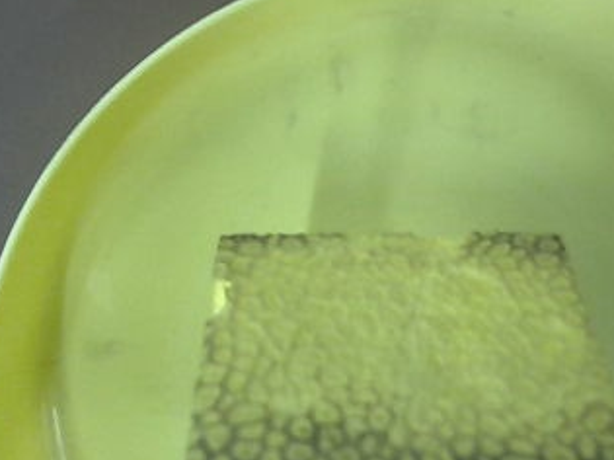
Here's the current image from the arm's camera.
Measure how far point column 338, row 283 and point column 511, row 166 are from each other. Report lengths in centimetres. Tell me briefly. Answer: Looks like 7 cm.
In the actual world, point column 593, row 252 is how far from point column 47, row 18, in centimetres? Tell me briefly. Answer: It comes to 13 cm.
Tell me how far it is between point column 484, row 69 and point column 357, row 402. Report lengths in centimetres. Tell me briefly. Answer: Roughly 9 cm.
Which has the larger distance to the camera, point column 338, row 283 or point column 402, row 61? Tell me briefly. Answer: It would be point column 402, row 61.
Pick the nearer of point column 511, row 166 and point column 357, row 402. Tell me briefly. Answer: It looks like point column 357, row 402 is nearer.
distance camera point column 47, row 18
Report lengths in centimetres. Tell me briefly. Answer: Approximately 18 cm.
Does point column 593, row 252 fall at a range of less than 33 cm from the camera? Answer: Yep
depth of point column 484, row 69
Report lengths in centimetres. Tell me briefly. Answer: Around 19 cm.
